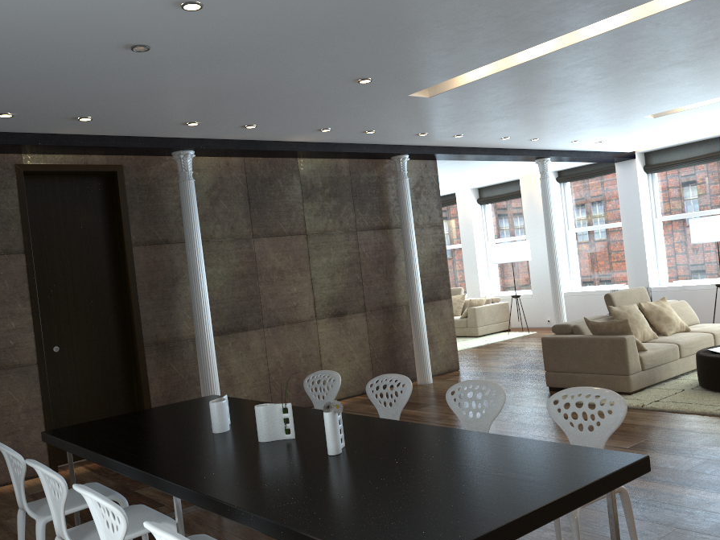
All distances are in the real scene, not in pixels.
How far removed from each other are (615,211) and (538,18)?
9.10m

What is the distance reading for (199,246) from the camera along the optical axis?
7.18 meters

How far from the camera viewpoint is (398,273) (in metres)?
9.21

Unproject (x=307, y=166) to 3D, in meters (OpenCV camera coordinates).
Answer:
(-0.62, -1.22, 8.44)

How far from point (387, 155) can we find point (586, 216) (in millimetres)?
6056

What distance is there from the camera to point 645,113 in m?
8.55

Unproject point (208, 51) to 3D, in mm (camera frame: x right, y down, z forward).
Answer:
(-960, -1383, 4551)

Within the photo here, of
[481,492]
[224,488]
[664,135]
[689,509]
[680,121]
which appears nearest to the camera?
[481,492]

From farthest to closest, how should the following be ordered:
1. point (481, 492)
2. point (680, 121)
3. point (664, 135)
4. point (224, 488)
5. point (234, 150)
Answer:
point (664, 135)
point (680, 121)
point (234, 150)
point (224, 488)
point (481, 492)

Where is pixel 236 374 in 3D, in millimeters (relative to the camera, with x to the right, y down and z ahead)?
(-1331, 1124, 7652)

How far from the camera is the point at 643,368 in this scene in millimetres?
7037

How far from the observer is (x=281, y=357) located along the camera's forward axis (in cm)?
802

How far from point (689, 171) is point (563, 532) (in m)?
9.70

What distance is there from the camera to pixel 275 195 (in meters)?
8.13

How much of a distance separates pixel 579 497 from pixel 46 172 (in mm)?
5925

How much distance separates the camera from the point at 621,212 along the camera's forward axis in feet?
41.0

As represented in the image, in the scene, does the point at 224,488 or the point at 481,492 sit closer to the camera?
the point at 481,492

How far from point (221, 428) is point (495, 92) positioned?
4.19m

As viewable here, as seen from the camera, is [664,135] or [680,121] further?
[664,135]

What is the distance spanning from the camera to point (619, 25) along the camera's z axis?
4.99 meters

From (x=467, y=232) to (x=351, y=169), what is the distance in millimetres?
6931

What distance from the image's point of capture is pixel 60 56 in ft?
14.2

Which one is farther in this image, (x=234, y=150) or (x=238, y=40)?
(x=234, y=150)
